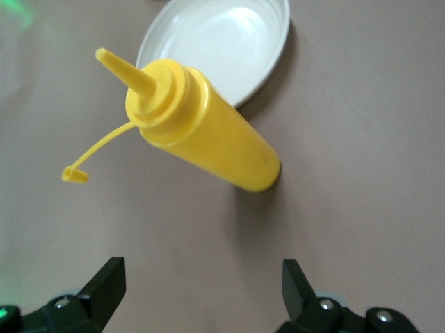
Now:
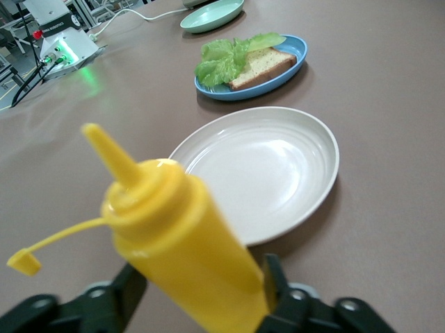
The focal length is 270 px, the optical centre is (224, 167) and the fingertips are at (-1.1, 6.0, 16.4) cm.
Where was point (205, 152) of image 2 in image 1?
[170, 45]
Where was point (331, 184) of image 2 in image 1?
[285, 32]
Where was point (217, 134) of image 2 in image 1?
[173, 23]
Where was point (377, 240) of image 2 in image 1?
[332, 70]
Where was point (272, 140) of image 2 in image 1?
[227, 9]
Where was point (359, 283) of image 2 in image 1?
[322, 109]
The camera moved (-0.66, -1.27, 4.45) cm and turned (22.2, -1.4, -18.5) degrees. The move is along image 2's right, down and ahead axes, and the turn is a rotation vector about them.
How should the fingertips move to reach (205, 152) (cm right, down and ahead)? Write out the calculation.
Match in image 1: (170, 45)
Lens distortion: small
With the camera's turn undone = (170, 45) rotated by (-22.2, 1.4, 18.5) degrees = (203, 147)
Parallax in y = 147 − 152 = -5 px, too small to triangulate
Estimated depth ≈ 35.1 cm
Right of the camera = (x − centre x) × depth ÷ focal length = (205 − 224) × 35.1 ÷ 270 = -2.5 cm
Down from the camera = (y − centre y) × depth ÷ focal length = (152 − 167) × 35.1 ÷ 270 = -1.9 cm
Offset = (right, down, depth) − fingertips = (-2.5, -1.9, 35.1) − (-1.1, 6.0, 16.4) = (-1.4, -7.9, 18.7) cm
Between the fingers? no
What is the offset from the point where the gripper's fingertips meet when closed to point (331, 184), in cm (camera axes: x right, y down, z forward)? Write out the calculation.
Match in image 1: (285, 32)
Lens distortion: small
With the camera's turn undone = (285, 32) rotated by (-22.2, 1.4, 18.5) degrees = (307, 169)
Parallax in x = 307 − 331 = -24 px
Pixels from centre = 307 − 224 = 83 px
Depth = (focal length × move right − pixels from centre × move ahead) ÷ parallax = (270 × (-0.66) − 83 × 4.45) ÷ (-24) = (-178.2 − 369.35) ÷ (-24) = -547.55 ÷ (-24) = 22.8 cm
Right of the camera = (x − centre x) × depth ÷ focal length = (331 − 224) × 22.8 ÷ 270 = 9.0 cm
Down from the camera = (y − centre y) × depth ÷ focal length = (184 − 167) × 22.8 ÷ 270 = 1.4 cm
Offset = (right, down, depth) − fingertips = (9.0, 1.4, 22.8) − (-1.1, 6.0, 16.4) = (10.1, -4.6, 6.4) cm
Between the fingers? no
